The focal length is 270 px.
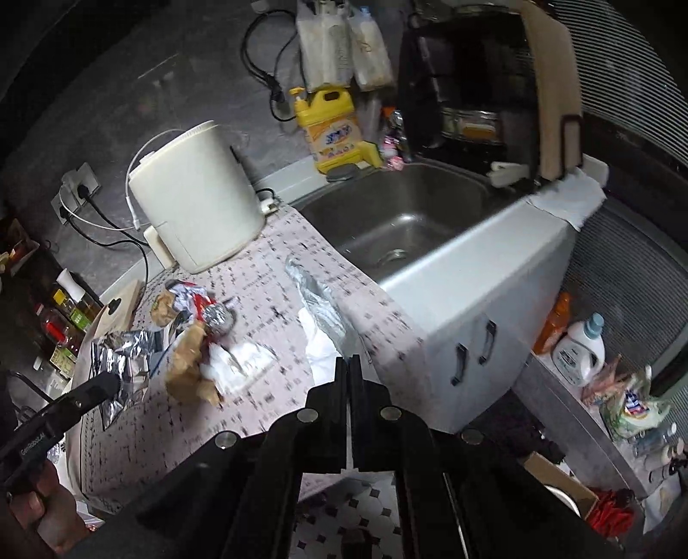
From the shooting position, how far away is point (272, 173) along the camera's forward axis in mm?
632

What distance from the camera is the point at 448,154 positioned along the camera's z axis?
482 mm

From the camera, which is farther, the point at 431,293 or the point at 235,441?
the point at 431,293

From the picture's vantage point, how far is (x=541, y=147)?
0.871 ft

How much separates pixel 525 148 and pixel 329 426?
472mm

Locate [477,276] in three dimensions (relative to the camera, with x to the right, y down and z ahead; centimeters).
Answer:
(15.4, -2.1, 27.7)

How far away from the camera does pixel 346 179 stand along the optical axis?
576 millimetres

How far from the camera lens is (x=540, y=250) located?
0.907 feet

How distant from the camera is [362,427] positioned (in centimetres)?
7.7

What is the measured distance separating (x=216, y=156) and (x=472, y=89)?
0.64 meters

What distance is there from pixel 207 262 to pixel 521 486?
1.719 ft

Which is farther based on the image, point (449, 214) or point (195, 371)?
point (449, 214)

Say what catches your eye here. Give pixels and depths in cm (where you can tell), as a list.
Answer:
- cardboard box (559, 477)
- yellow detergent bottle (331, 129): 55.1 cm
- steel sink (400, 228): 63.4 cm
- foil ball (217, 316): 31.5 cm
- thin whitish plastic wrapper (320, 318)

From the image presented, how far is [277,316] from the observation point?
329mm

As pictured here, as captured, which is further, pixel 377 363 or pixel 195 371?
pixel 195 371

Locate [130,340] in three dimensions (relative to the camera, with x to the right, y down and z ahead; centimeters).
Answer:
(-17.9, 3.8, 16.6)

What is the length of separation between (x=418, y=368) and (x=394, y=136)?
420 mm

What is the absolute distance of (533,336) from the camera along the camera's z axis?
1.866ft
